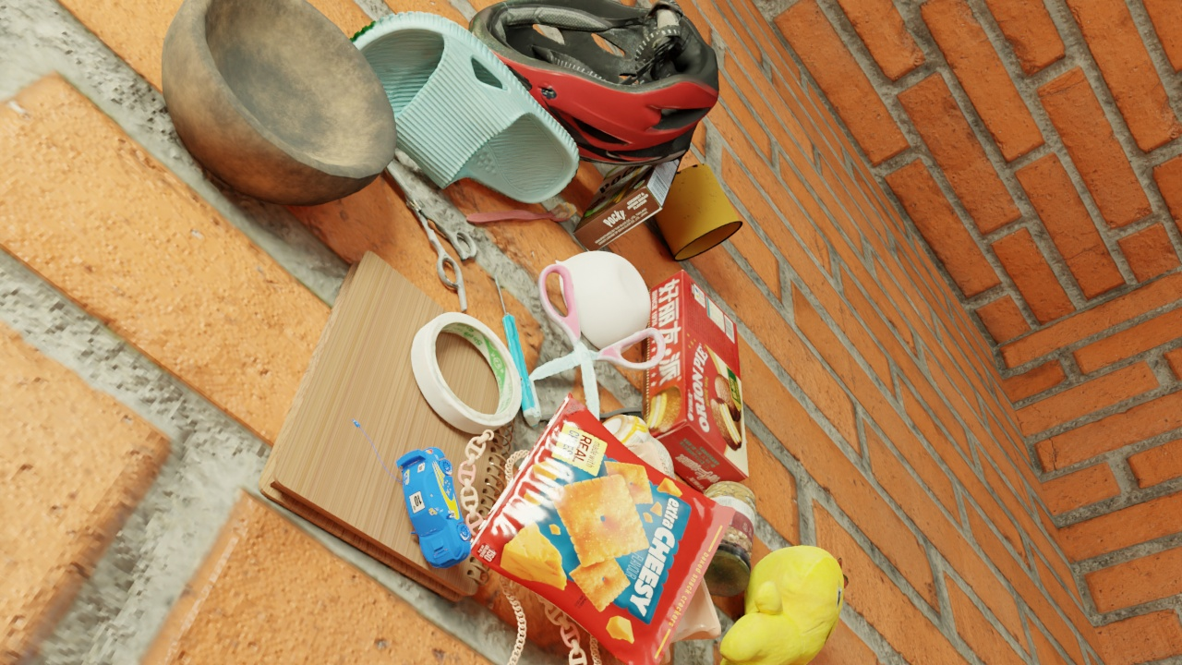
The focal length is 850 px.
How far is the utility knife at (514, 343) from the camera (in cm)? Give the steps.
Edge pixels: (496, 276), (529, 425)
True span parallel to the image plane ≈ 13.3 cm
Span in the image = sqrt((529 - 496)^2 + (425 - 276)^2) = 153 px
Depth = focal length * true span / span in the image = 850 * 13.3 / 153 = 73.9 cm
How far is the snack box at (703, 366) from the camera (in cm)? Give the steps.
Edge pixels: (683, 270), (700, 489)
True span parallel to the image plane ≈ 24.2 cm
Span in the image = sqrt((700 - 683)^2 + (489 - 270)^2) = 220 px
Depth = focal length * true span / span in the image = 850 * 24.2 / 220 = 93.5 cm
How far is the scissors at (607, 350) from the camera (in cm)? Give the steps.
Edge pixels: (598, 251), (598, 419)
True span parallel to the image plane ≈ 15.8 cm
Span in the image = 419 - 251 = 168 px
Depth = focal length * true span / span in the image = 850 * 15.8 / 168 = 79.9 cm
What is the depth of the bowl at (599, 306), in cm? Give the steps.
Edge pixels: (587, 251), (616, 341)
True span parallel to the image plane ≈ 9.9 cm
Span in the image = sqrt((616 - 587)^2 + (341 - 251)^2) = 95 px
Depth = focal length * true span / span in the image = 850 * 9.9 / 95 = 88.6 cm
